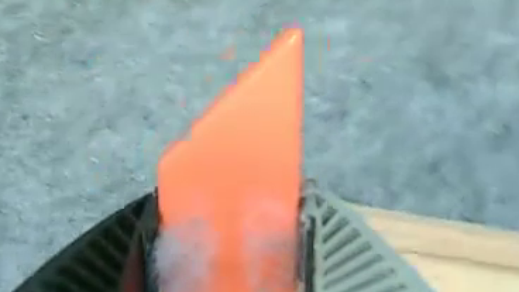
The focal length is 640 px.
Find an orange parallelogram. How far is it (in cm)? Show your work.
Location: (231, 178)
Endpoints: (160, 206), (296, 206)
Span in pixels = 296 - 160 = 136 px
True span ≈ 2.7 cm
Distance = focal length · true span / span in pixels = 640 · 2.7 / 136 = 12.7 cm
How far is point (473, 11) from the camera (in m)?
0.186
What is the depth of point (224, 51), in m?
0.192
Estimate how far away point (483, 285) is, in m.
0.207
